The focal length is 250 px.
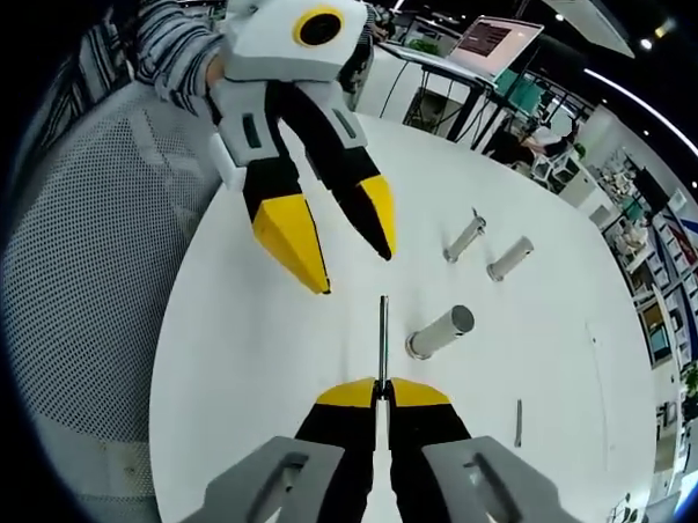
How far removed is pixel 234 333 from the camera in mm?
164

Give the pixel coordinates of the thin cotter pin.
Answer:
(383, 334)

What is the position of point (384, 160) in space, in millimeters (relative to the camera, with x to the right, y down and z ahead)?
(52, -154, 345)

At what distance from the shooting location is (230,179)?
10.0 centimetres

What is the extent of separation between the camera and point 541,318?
0.240m

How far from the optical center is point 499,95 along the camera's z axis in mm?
1168

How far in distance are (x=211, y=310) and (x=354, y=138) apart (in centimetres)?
16.3

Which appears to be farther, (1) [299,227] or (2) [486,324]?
(2) [486,324]

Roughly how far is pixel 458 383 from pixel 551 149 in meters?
2.552

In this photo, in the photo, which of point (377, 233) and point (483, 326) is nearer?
point (377, 233)

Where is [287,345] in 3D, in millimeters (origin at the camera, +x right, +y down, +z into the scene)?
(-46, 61, 170)

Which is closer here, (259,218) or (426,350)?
(259,218)

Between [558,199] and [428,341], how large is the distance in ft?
2.446

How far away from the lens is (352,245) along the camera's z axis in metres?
0.236

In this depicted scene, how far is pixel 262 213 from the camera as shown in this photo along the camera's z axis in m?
0.100

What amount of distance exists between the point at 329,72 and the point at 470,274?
24.1 cm

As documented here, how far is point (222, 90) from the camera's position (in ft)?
0.307

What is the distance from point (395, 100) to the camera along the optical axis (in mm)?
1599
